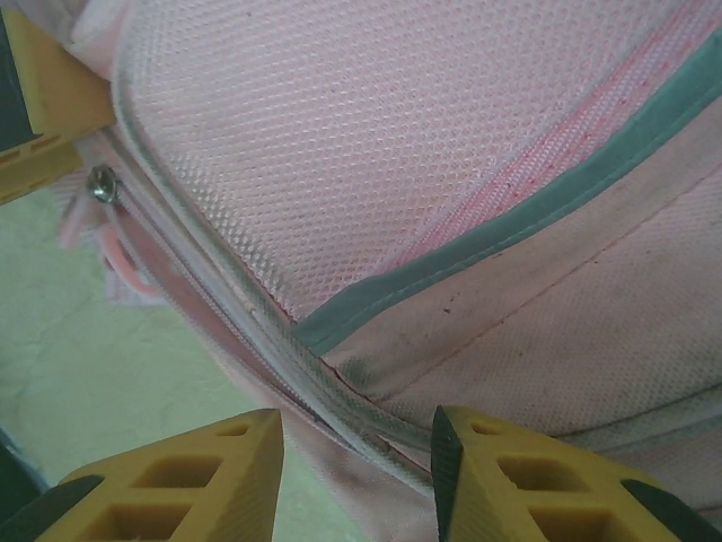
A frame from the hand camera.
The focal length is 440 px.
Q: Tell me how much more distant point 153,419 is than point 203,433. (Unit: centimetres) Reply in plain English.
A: About 14.2 cm.
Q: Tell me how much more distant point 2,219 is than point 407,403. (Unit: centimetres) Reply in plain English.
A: About 16.9 cm.
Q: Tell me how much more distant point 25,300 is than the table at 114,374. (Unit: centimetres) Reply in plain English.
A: About 4.1 cm.
